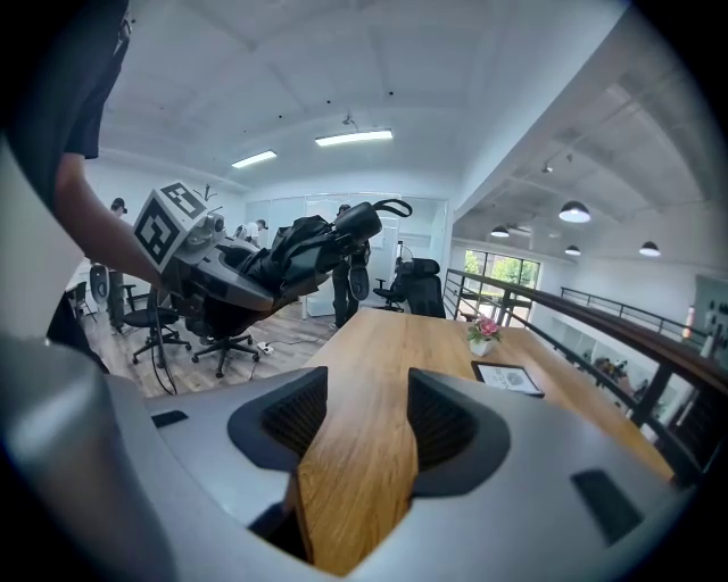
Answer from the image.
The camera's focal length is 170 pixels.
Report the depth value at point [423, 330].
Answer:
~2.4ft
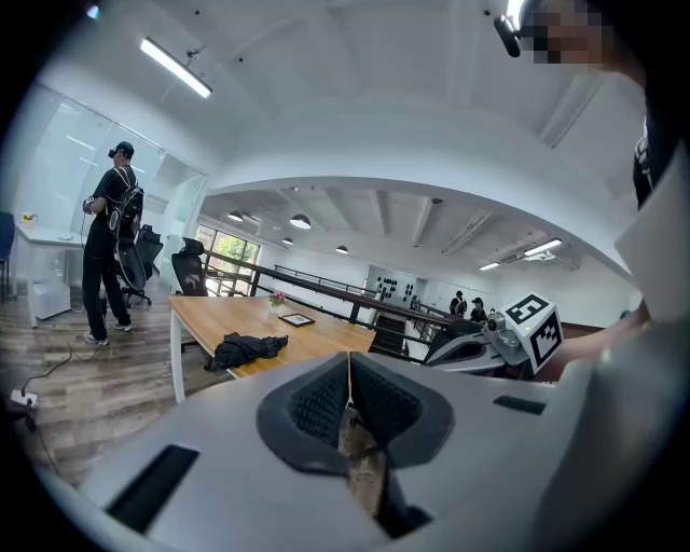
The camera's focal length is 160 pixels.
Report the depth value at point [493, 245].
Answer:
~13.5ft
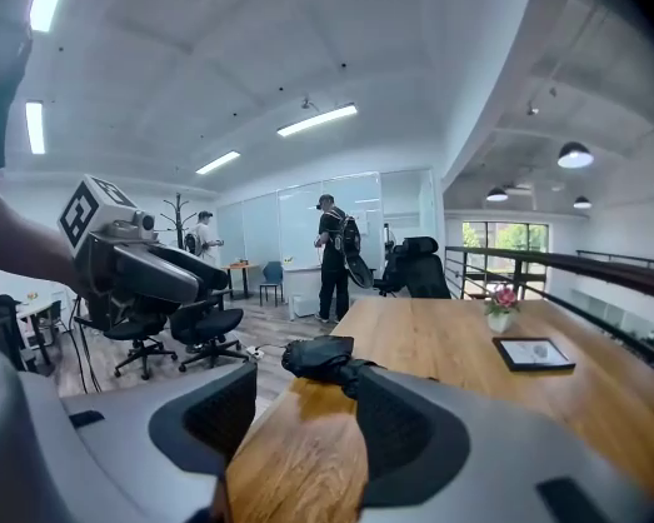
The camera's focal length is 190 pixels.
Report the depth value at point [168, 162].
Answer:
~11.1ft
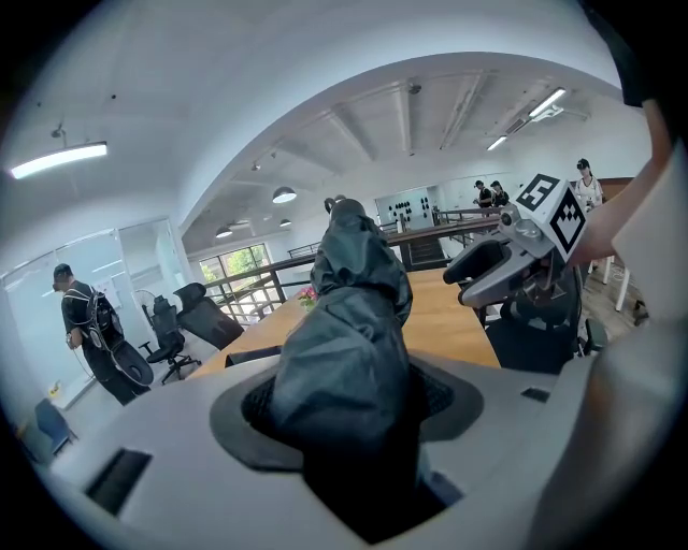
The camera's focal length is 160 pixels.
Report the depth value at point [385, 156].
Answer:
~16.1ft
